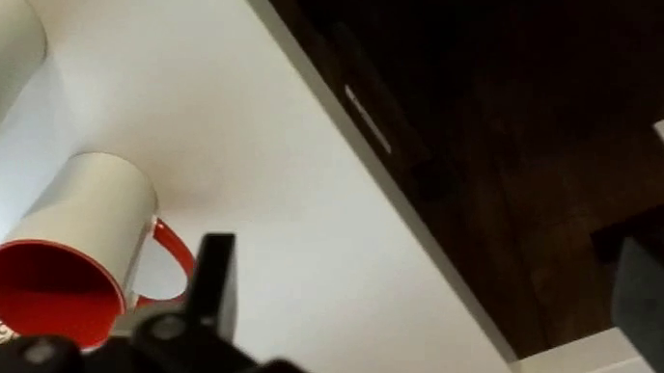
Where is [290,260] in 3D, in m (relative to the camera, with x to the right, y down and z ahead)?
(-0.032, 0.057, 0.544)

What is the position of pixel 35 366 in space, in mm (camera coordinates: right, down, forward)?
(-44, 26, 101)

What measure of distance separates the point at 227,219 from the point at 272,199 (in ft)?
0.13

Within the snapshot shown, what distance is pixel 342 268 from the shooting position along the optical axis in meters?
0.55

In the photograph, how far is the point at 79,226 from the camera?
42.3 centimetres

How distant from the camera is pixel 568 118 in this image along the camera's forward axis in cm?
89.6

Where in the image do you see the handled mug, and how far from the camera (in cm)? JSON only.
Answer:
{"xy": [112, 207], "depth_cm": 45.5}

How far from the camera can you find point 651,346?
0.15m

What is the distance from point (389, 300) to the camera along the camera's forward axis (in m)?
0.56

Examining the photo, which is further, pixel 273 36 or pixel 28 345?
pixel 273 36

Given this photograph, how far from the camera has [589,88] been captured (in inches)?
36.59

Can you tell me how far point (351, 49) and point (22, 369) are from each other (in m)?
0.51

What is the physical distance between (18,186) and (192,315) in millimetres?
447

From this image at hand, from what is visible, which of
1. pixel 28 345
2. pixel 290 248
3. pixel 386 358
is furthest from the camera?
pixel 386 358

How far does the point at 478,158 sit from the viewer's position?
3.052ft

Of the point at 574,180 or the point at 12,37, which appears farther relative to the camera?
the point at 574,180

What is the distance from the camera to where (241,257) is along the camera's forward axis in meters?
0.55

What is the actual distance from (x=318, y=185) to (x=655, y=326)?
364 mm
